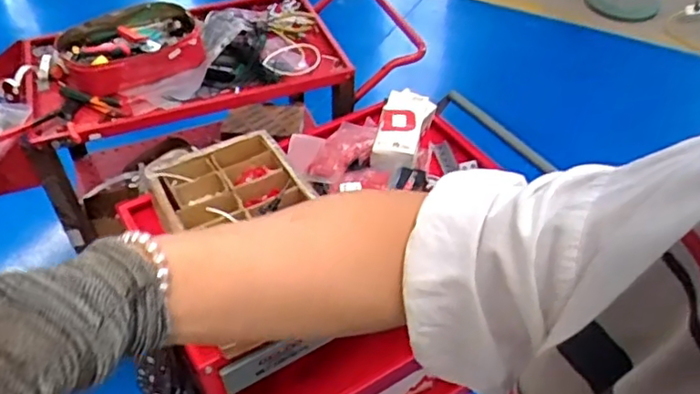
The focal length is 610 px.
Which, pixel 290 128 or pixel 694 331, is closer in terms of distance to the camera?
pixel 694 331

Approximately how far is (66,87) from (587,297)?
4.144 ft

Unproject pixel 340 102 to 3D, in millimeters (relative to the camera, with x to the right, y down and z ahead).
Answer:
(-23, -226, 1458)

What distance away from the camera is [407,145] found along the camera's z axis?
1.21 m

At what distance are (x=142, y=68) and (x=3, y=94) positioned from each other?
12.18 inches

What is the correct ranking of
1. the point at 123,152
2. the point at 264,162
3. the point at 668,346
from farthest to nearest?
the point at 123,152
the point at 264,162
the point at 668,346

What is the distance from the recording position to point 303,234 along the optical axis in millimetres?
332

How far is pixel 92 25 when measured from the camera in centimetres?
142.0

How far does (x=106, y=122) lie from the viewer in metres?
1.24

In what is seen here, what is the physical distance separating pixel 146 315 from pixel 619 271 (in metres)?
0.20

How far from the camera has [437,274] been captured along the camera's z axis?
33.0 centimetres

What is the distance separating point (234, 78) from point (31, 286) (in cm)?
116.7

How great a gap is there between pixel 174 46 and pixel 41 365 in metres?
1.26

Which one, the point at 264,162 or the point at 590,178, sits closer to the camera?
the point at 590,178

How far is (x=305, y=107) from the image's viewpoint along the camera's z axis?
5.812 feet

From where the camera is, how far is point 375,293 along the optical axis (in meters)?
0.34

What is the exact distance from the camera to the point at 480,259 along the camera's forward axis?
31.3 cm

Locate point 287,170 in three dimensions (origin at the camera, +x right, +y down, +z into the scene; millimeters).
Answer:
(-115, -49, 1118)

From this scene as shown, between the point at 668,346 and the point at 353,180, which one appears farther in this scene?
the point at 353,180

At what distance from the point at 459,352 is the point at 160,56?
116.2cm

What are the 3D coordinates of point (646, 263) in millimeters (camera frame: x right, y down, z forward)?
(116, 26, 238)

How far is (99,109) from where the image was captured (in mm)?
1278

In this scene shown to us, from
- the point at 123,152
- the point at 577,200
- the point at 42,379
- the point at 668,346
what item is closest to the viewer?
the point at 42,379
